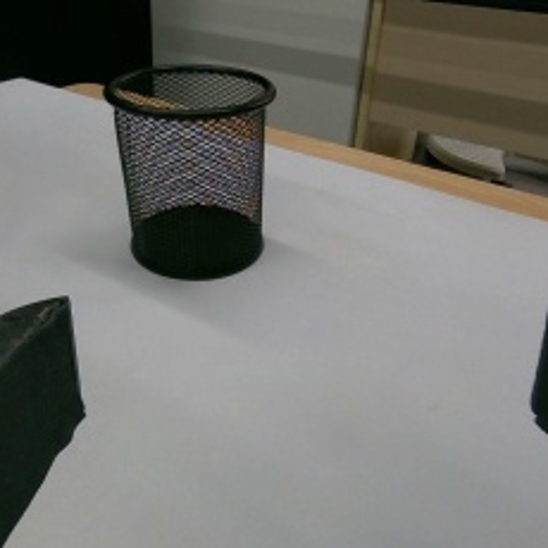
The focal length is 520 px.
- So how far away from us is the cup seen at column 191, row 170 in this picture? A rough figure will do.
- 10 inches
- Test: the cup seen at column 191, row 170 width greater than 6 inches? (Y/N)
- N
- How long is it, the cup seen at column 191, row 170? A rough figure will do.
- 5 inches
